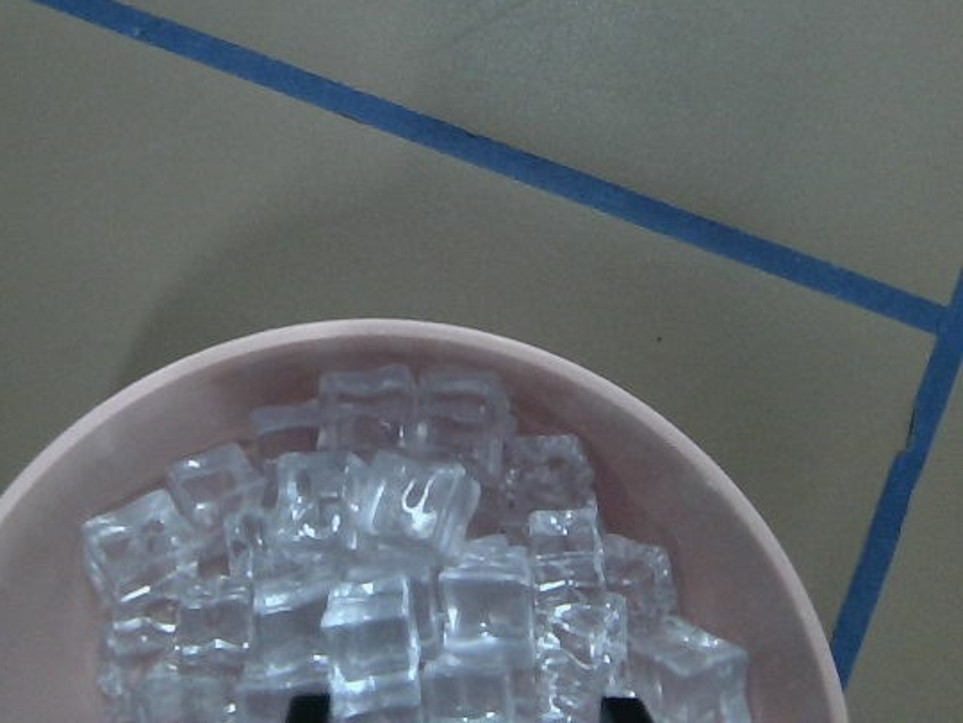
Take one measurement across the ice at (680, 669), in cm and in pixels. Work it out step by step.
Physical span: about 2.8 cm
Edge pixels: (630, 669), (746, 669)
Span in pixels = 746 - 630 = 116 px
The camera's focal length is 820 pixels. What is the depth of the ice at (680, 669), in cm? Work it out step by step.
Distance from the camera = focal length * physical span / span in pixels = 820 * 2.8 / 116 = 19.8 cm
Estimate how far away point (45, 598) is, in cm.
21.3
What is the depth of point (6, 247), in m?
0.278
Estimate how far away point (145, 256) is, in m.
0.277
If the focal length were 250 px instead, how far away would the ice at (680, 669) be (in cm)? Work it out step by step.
Distance from the camera = focal length * physical span / span in pixels = 250 * 2.8 / 116 = 6.0 cm
